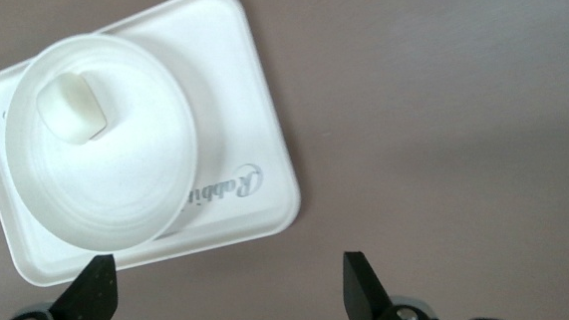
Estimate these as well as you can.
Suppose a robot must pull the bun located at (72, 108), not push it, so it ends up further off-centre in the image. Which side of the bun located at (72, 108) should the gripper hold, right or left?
Left.
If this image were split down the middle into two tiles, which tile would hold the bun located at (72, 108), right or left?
Left.
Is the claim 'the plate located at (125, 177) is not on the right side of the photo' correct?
Yes.
